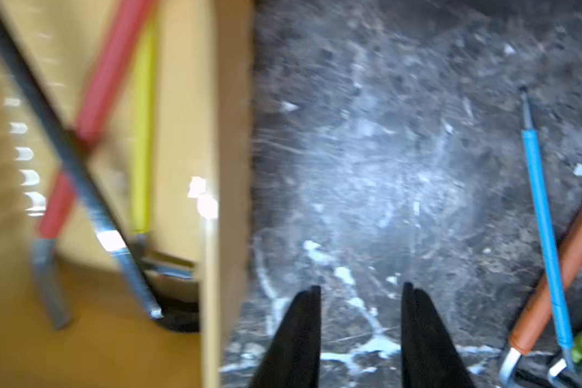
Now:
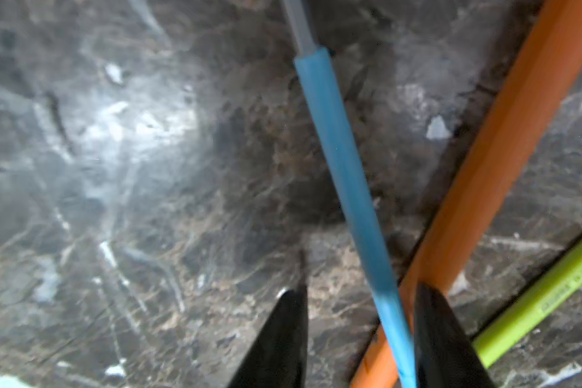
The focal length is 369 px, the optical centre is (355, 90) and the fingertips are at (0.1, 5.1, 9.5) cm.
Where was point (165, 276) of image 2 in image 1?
[435, 226]
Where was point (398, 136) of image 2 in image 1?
[560, 171]
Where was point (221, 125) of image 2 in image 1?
[483, 154]
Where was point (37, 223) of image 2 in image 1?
[395, 187]
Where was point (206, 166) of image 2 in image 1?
[471, 171]
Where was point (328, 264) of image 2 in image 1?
[514, 237]
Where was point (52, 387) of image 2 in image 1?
[360, 282]
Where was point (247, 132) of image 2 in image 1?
[491, 159]
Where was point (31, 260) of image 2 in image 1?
[385, 204]
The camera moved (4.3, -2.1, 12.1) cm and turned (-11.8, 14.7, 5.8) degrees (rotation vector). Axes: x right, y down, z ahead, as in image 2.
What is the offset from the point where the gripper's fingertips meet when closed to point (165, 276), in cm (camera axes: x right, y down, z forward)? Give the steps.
Same point in image 1: (435, 226)
Lens distortion: small
Corrected for the turn = (435, 226) rotated by (11.8, -14.7, -5.8) degrees = (346, 139)
Parallax in x = 346 - 165 = 181 px
Pixels from centre = 346 - 355 = -9 px
Depth = (focal length * move right - pixels from centre * move ahead) / parallax = (369 * 4.3 - (-9) * 12.1) / 181 = (1586.7 - (-108.9)) / 181 = 1695.6 / 181 = 9.4 cm
Right of the camera ≈ -4.8 cm
Down from the camera ≈ 4.4 cm
Offset = (right, down, depth) - fingertips = (-4.8, 4.4, 9.4) - (0.1, 5.1, 9.5) = (-4.9, -0.7, -0.1) cm
Between the fingers? maybe
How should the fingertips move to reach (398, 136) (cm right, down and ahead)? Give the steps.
Same point in image 1: (560, 171)
Lens distortion: small, but non-square pixels can throw off triangulation
Depth by eye ≈ 8.4 cm
Right of the camera = (x - centre x) * depth / focal length = (398 - 355) * 8.4 / 369 = 1.0 cm
Down from the camera = (y - centre y) * depth / focal length = (136 - 90) * 8.4 / 369 = 1.0 cm
Offset = (right, down, depth) - fingertips = (1.0, 1.0, 8.4) - (0.1, 5.1, 9.5) = (0.9, -4.1, -1.1) cm
Between the fingers? no
